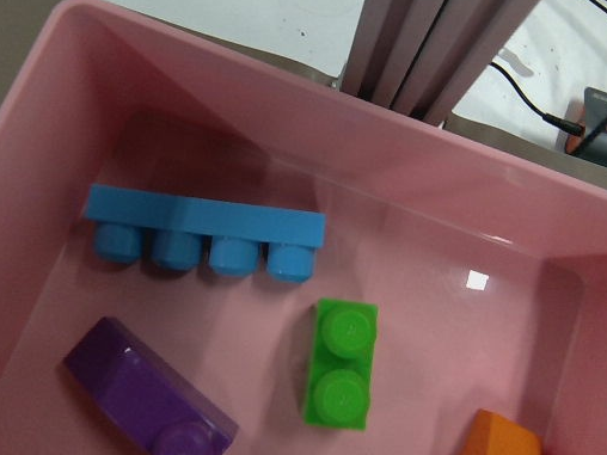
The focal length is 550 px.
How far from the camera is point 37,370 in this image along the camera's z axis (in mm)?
332

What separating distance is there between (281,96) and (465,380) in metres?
0.211

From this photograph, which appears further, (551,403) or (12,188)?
(551,403)

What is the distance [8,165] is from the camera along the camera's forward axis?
0.871ft

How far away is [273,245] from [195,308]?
6.1 cm

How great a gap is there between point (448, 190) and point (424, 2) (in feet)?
0.371

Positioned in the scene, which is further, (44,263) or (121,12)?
(44,263)

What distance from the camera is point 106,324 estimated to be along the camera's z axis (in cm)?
32.6

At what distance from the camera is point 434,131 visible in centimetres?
26.8

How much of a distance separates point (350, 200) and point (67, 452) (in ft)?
0.742

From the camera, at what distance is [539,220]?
32.1 cm

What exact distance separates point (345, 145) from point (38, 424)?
0.241m

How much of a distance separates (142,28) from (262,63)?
60 mm

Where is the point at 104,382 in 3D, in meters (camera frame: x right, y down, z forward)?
(-0.112, 0.087, 0.317)

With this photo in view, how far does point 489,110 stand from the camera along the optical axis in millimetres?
486

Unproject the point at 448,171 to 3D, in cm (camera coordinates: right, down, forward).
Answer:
(8.0, -3.1, 30.0)

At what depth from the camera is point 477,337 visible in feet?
1.164

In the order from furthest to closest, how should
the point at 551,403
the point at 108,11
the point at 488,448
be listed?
the point at 551,403, the point at 488,448, the point at 108,11

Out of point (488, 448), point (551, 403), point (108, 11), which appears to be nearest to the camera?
point (108, 11)

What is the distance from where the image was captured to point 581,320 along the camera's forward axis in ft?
1.180

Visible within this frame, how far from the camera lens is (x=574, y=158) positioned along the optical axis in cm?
38.6

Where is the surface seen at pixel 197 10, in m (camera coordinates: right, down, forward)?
(-0.095, -0.196, 0.497)

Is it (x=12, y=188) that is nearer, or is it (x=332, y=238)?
(x=12, y=188)
